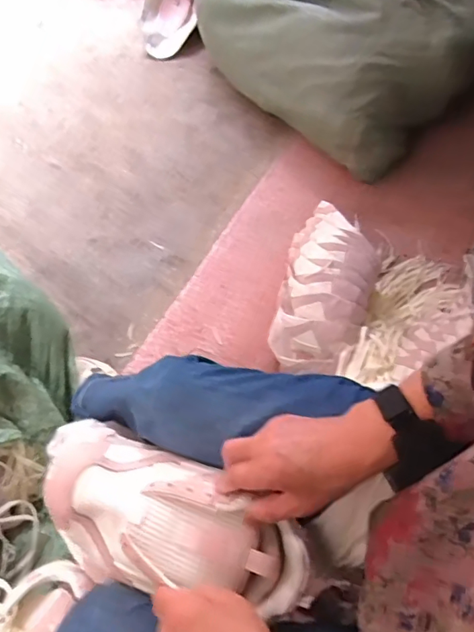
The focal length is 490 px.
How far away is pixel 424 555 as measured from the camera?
35.4 cm

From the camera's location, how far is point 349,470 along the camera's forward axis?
0.381 meters

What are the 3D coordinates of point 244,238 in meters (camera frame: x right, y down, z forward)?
(0.018, -0.176, 1.098)

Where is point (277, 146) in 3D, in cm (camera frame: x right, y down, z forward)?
(10.5, -43.8, 122.1)

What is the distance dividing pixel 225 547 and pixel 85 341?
0.651 metres

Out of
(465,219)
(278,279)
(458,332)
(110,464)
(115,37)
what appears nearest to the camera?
(110,464)

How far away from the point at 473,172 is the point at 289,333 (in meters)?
0.772

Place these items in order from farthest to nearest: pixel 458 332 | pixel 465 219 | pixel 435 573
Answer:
pixel 465 219, pixel 458 332, pixel 435 573

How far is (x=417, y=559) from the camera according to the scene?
0.357 metres

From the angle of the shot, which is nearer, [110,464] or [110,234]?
[110,464]

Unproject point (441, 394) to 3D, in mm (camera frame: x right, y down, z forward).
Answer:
(150, 57, 363)

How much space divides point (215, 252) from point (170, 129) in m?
0.410

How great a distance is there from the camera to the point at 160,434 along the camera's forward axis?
489 millimetres

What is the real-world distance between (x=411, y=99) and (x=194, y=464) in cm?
94.8

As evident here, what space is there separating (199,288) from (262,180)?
1.107 feet

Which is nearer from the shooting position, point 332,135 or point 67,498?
point 67,498

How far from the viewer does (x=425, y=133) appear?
1135 millimetres

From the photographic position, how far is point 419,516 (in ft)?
1.149

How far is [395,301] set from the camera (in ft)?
3.362

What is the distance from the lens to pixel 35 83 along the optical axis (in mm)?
1333

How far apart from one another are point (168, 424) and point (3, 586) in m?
0.281

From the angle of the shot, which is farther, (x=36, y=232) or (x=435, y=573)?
(x=36, y=232)

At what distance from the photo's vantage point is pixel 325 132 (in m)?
1.135
